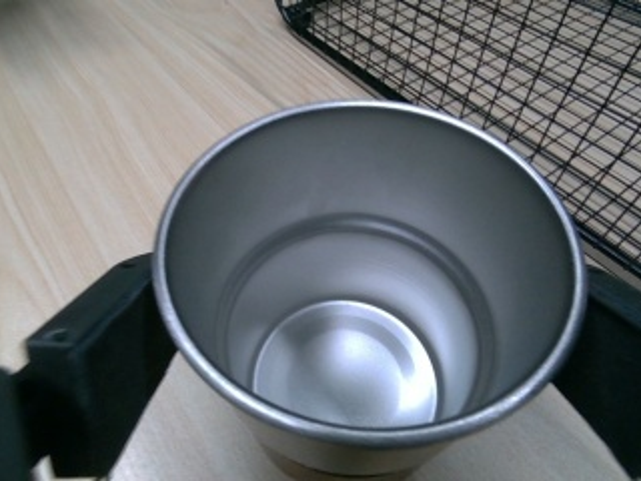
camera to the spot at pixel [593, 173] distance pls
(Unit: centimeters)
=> The depth is 21.1 centimeters.
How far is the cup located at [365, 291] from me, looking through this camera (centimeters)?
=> 13.0 centimeters.
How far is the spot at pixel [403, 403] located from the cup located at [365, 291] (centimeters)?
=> Around 3.3 centimeters, point to point.
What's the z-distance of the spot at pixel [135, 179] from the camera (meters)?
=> Its depth is about 0.208 meters.
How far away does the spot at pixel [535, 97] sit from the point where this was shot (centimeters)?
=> Depth: 24.8 centimeters.
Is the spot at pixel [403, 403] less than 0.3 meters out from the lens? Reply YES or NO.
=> YES
